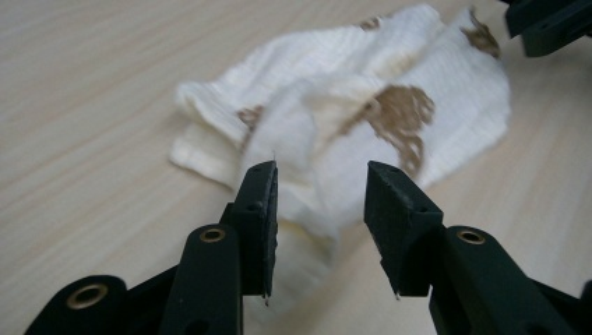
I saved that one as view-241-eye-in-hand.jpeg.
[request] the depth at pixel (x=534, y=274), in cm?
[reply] 16.3 centimeters.
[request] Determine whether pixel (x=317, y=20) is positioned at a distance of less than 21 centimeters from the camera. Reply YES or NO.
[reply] NO.
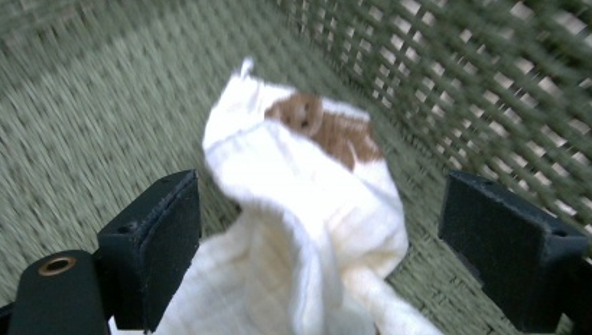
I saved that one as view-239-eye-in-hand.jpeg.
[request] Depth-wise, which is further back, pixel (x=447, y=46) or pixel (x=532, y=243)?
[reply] Pixel (x=447, y=46).
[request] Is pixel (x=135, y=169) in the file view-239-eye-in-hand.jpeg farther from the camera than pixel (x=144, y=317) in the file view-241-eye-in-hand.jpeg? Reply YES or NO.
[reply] YES.
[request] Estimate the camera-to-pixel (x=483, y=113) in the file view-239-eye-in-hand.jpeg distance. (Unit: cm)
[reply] 13.8 centimeters.
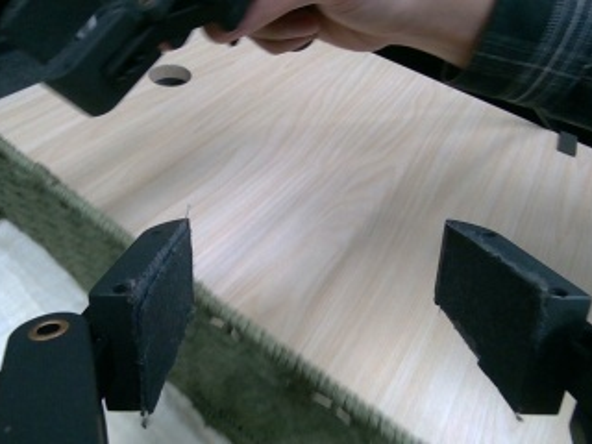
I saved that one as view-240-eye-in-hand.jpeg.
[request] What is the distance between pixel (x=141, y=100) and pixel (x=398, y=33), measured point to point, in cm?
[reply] 31.3 centimeters.
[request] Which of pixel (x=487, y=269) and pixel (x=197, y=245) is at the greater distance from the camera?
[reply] Pixel (x=197, y=245).
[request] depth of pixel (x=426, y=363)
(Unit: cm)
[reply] 28.8 centimeters.
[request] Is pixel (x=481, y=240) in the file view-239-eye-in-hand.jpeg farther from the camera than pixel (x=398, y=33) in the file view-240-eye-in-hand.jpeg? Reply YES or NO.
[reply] NO.
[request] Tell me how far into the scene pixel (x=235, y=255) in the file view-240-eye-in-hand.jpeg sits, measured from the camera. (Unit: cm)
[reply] 32.0 centimeters.
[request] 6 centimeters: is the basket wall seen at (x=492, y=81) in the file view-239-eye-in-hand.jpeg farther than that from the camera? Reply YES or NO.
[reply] YES.
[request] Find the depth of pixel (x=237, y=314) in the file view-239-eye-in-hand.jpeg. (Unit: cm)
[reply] 15.0 centimeters.
